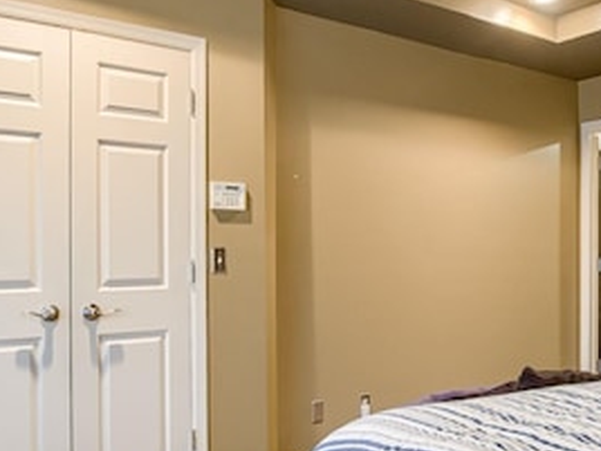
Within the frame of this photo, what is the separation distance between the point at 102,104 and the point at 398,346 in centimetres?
213

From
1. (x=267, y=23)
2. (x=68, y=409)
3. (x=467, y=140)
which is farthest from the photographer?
(x=467, y=140)

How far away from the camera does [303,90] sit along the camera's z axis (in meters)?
3.71

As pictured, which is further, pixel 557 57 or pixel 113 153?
pixel 557 57

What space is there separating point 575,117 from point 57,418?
411 cm

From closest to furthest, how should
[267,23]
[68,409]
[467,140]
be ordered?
[68,409], [267,23], [467,140]

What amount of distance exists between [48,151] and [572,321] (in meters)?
3.76

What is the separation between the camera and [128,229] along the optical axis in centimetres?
297

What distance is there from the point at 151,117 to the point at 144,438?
1.42 m

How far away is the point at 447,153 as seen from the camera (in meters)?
4.21

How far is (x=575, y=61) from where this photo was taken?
176 inches

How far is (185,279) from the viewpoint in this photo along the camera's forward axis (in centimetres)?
309

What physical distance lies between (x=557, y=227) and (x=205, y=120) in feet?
9.30

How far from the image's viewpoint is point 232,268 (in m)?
3.21

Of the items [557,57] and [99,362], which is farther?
[557,57]

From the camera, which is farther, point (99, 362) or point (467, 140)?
point (467, 140)

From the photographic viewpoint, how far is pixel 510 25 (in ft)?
12.8

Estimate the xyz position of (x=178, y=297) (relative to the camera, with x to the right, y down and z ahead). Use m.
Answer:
(-0.55, 0.34, 3.06)

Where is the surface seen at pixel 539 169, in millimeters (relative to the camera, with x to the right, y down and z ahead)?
(1717, -391, 4669)

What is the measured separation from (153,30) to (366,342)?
2000 mm

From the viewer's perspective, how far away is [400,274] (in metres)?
3.96

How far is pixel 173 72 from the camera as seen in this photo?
10.2 feet

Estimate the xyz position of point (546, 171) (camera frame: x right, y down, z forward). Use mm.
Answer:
(1781, -378, 4706)
